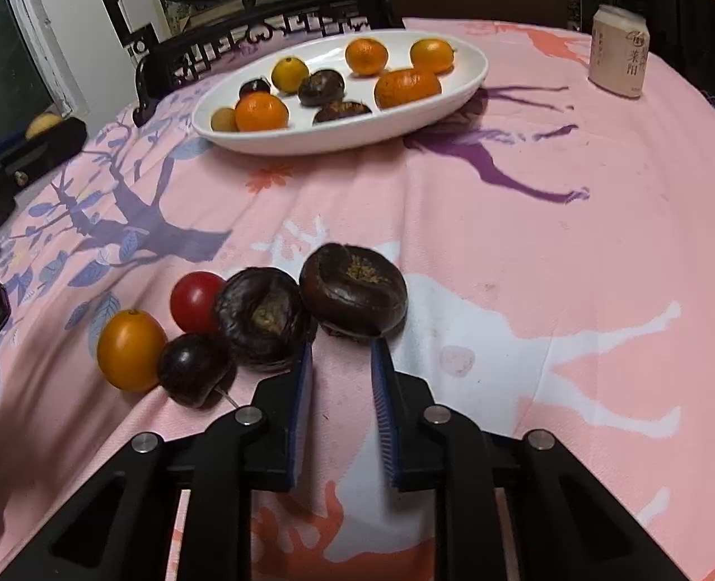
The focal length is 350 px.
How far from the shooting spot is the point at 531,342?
0.407 feet

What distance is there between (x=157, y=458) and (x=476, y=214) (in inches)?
6.62

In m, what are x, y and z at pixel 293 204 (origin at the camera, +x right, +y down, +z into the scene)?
(-0.037, -0.050, 0.192)

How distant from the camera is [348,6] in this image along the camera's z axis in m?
0.343

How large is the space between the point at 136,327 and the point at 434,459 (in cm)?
12.3

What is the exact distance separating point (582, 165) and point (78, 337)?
0.335m

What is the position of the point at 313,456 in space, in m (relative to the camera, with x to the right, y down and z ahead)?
(-0.015, 0.060, 0.114)

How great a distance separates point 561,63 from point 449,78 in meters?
0.175

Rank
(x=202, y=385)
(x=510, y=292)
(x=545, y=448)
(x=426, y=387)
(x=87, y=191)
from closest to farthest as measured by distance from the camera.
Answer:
(x=545, y=448)
(x=426, y=387)
(x=202, y=385)
(x=510, y=292)
(x=87, y=191)

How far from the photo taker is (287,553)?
0.304ft

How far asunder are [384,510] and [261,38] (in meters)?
0.515

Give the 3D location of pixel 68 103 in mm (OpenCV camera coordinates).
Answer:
(-1096, -683, 805)

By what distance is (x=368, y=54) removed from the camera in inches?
10.22

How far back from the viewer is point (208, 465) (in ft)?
0.205

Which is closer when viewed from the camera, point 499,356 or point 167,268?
point 499,356

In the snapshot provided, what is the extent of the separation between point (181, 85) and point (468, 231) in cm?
48.7

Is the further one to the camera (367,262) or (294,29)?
(294,29)

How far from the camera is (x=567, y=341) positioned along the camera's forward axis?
12.0 cm

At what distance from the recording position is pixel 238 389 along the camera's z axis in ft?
0.436

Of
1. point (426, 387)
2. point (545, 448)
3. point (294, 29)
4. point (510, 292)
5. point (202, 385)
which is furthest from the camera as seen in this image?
point (294, 29)

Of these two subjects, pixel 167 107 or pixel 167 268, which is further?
pixel 167 107

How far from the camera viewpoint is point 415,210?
0.173m

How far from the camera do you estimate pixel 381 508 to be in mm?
99
